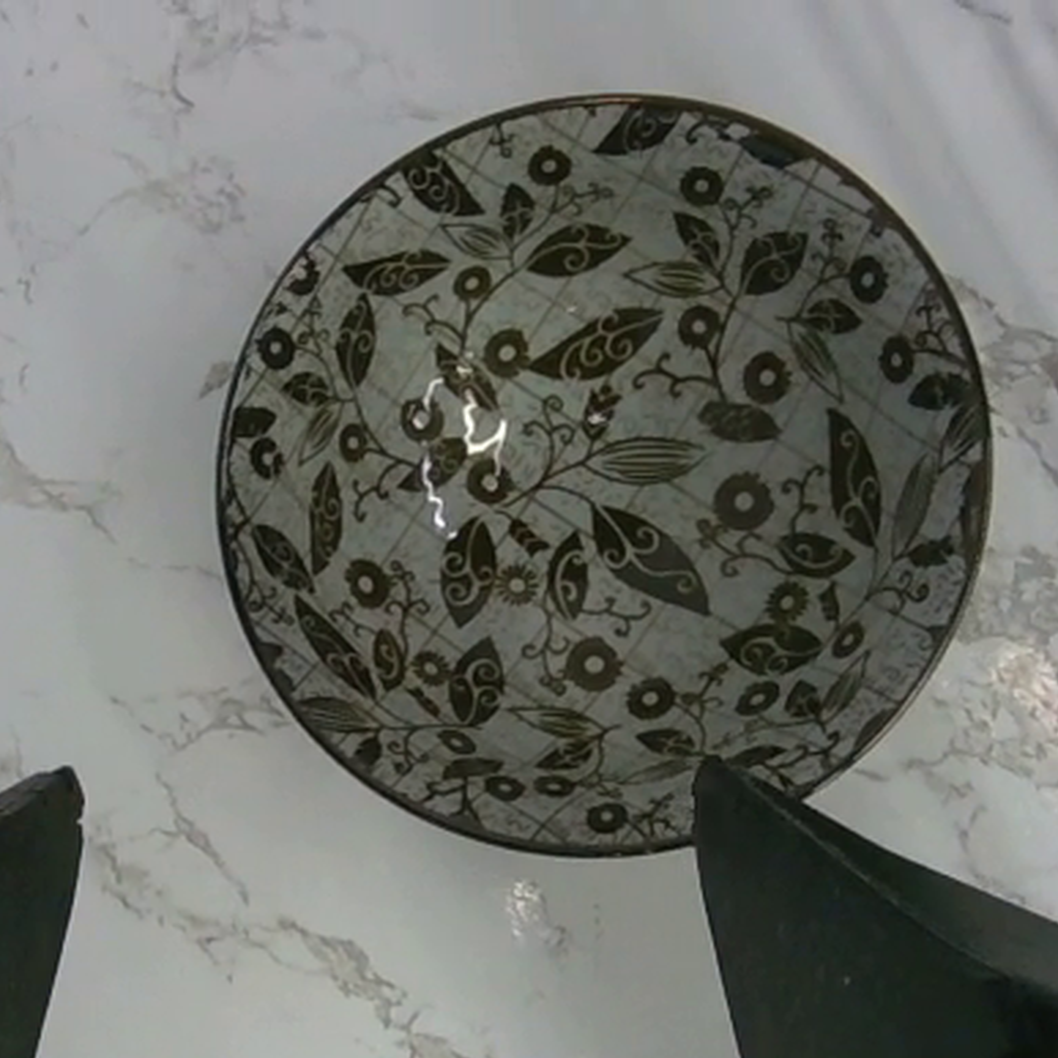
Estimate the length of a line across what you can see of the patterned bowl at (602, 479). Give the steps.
True size ≈ 11.6 cm
Opposite edges: (245, 621), (963, 324)
Size in pixels = √((963 - 245)² + (621 - 324)²) = 777 px
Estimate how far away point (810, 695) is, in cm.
17.1
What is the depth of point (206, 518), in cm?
25.8
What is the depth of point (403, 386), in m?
0.205
